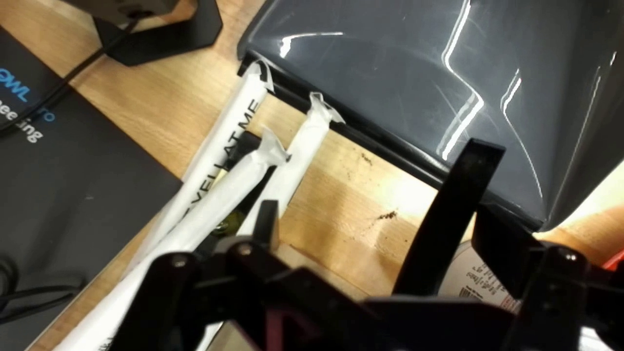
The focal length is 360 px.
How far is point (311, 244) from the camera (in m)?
0.227
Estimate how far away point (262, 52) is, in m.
0.201
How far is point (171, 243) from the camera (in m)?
0.179
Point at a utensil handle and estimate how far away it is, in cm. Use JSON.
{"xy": [448, 219], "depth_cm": 15.0}
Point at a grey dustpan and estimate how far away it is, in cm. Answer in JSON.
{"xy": [414, 74], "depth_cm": 21.7}
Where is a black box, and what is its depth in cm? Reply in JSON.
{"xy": [58, 195], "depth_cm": 18.5}
